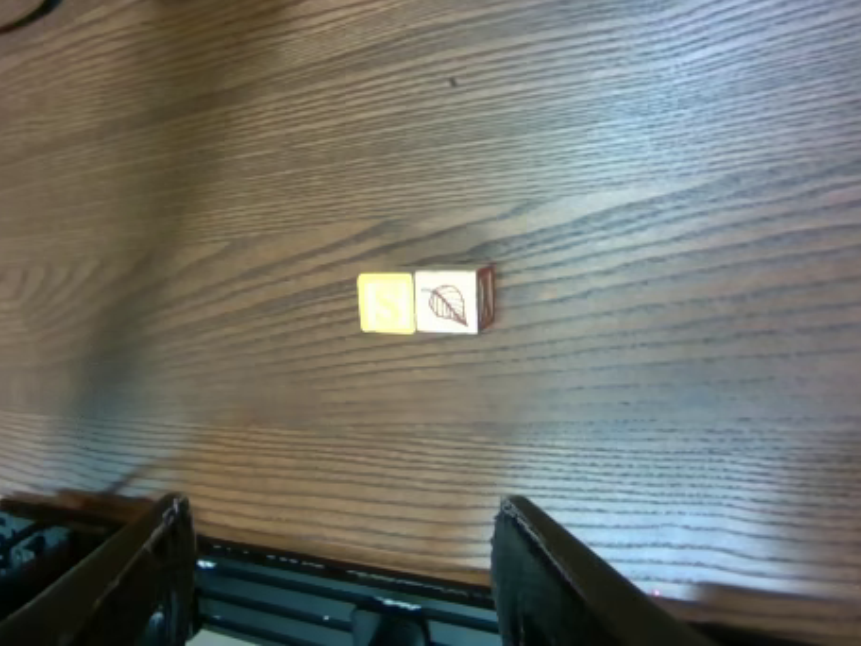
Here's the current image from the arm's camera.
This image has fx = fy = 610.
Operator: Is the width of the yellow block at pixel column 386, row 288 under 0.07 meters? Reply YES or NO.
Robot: YES
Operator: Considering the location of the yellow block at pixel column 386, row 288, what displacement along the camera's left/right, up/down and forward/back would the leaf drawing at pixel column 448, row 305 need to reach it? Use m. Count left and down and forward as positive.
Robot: [+0.028, -0.008, +0.015]
